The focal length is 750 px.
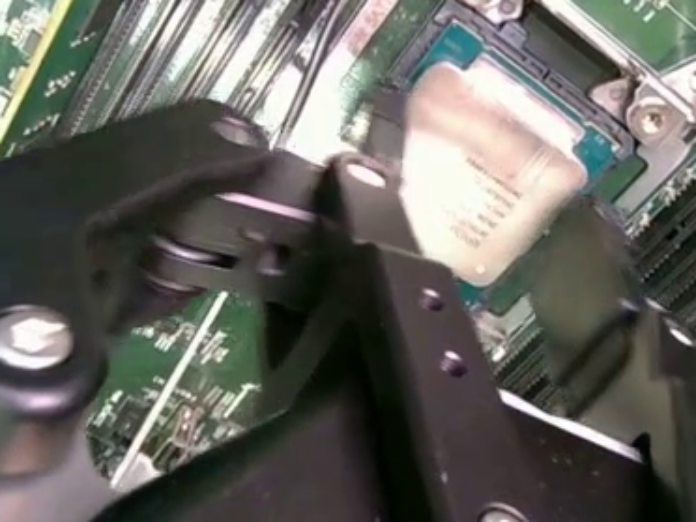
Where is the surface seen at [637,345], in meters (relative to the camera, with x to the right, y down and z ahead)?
(0.045, 0.013, 0.113)

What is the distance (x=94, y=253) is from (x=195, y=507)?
3.4 centimetres

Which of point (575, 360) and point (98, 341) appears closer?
point (98, 341)

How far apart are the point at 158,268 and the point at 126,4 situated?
69 mm

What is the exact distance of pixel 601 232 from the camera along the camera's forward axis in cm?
13.8

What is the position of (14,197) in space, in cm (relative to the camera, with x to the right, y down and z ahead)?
(-3.3, -0.6, 7.8)

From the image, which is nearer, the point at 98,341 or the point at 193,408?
the point at 98,341

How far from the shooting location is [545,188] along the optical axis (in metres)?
0.156

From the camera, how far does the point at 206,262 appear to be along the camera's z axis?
0.340 ft

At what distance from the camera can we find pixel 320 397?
77 millimetres

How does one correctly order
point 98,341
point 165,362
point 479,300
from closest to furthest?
point 98,341 < point 479,300 < point 165,362

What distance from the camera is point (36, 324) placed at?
6.7 centimetres

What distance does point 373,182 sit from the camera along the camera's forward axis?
0.111 metres

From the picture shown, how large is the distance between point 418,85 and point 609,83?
0.040 metres

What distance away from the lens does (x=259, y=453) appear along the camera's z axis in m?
0.067

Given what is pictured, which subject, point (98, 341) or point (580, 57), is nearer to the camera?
point (98, 341)

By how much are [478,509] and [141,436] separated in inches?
6.72

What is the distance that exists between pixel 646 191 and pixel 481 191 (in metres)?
0.038

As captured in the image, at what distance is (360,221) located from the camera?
3.89 inches

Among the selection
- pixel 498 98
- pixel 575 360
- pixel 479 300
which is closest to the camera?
pixel 575 360

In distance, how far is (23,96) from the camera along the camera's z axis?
0.427 feet

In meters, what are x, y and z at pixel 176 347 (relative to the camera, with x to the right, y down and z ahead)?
(-0.044, 0.022, 0.200)
